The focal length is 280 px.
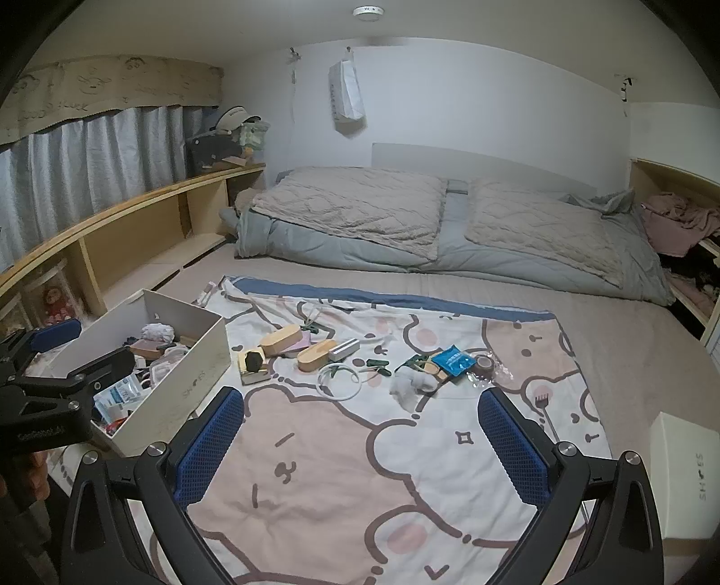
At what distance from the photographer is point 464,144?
1068 mm

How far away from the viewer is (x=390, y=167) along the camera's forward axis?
1172 mm

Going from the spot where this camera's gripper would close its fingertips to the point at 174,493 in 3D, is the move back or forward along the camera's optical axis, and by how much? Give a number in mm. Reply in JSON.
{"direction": "back", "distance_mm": 77}

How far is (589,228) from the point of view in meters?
0.879

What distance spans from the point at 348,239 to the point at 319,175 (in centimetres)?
35.9

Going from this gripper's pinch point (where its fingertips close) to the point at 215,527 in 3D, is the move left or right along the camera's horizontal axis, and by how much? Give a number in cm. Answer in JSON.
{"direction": "left", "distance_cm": 18.8}

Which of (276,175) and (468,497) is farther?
(276,175)

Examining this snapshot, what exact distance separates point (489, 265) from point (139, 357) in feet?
3.405

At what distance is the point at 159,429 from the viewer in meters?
0.295

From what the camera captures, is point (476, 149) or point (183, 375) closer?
point (183, 375)

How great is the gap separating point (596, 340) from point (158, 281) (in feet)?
4.455

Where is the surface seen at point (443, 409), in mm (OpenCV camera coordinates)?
(138, 171, 439)

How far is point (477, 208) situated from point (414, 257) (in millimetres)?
354

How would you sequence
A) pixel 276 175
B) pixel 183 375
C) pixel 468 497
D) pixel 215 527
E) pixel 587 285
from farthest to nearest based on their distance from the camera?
pixel 276 175, pixel 587 285, pixel 183 375, pixel 468 497, pixel 215 527

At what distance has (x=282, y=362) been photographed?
527mm

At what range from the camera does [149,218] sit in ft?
2.804

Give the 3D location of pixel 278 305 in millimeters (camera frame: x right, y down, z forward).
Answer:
(-209, -9, 667)

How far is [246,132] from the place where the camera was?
1.001 m

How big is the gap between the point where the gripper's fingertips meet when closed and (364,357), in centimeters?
41.8

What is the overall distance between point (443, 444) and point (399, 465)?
0.078 m

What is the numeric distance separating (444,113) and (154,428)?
1454 mm

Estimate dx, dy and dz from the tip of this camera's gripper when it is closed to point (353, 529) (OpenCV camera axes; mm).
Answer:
(-12, 233, 131)

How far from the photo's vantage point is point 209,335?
410 mm

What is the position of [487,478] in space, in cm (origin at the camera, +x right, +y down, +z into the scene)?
(18.0, 24.4, 31.7)

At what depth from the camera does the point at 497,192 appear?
0.972 metres

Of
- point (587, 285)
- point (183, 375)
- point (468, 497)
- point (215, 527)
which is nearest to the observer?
point (215, 527)

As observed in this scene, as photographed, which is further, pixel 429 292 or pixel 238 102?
pixel 238 102
